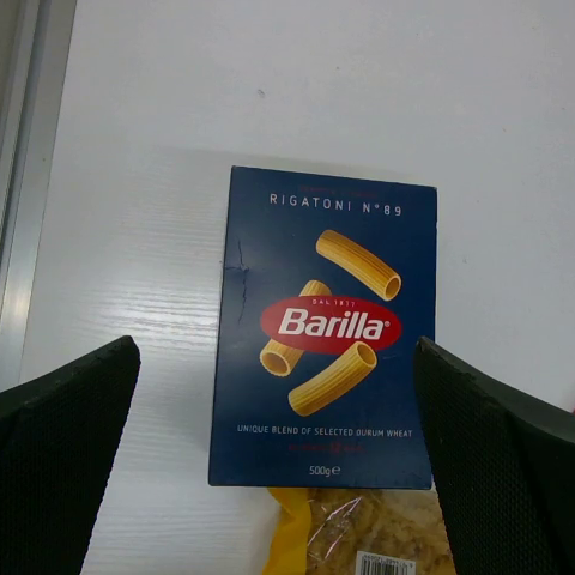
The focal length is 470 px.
Operator check: the box near column 324, row 328 left or right of TCP? Reply in plain English. Not visible? Then just say N/A. -> From the hand's current position, the box near column 324, row 328 is to the right.
Give the pixel coordinates of a metal rail. Not visible? Then just say N/A. -> column 10, row 217
